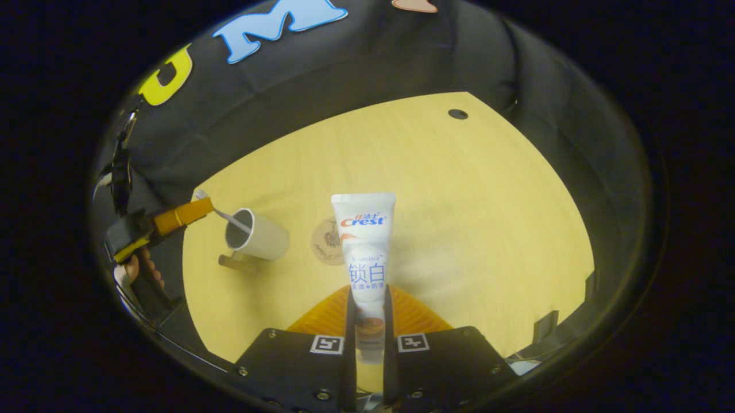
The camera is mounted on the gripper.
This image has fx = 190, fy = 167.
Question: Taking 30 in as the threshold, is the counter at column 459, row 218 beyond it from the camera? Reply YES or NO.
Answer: NO

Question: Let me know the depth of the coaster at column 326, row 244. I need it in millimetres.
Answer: 318 mm

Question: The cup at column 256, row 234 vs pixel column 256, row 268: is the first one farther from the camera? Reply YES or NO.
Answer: NO

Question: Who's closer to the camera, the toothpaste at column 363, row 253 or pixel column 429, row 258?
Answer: The toothpaste at column 363, row 253

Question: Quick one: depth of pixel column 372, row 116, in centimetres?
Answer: 43.5 cm

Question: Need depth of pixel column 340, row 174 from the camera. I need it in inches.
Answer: 14.7 in

